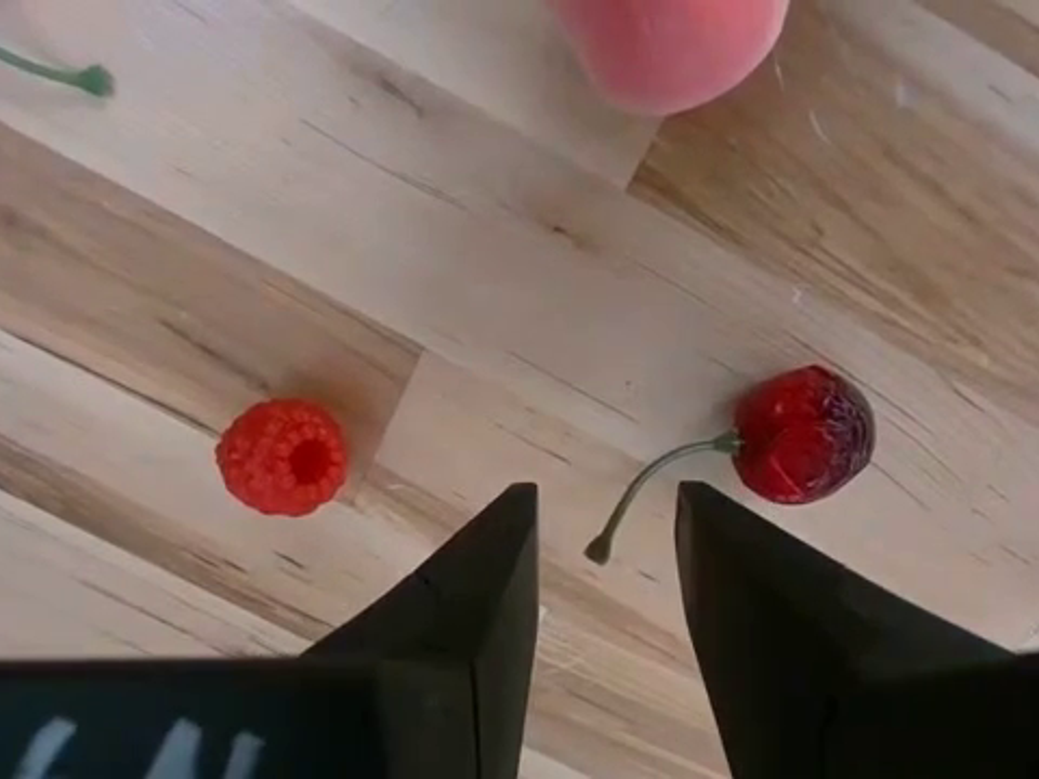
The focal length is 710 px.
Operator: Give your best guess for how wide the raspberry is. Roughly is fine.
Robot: 25 millimeters
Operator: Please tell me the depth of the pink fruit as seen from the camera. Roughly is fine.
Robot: 85 millimeters
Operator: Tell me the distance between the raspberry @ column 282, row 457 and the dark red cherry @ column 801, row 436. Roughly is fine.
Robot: 93 millimeters
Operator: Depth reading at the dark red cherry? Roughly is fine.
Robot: 122 millimeters
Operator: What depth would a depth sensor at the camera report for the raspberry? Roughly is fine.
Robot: 129 millimeters
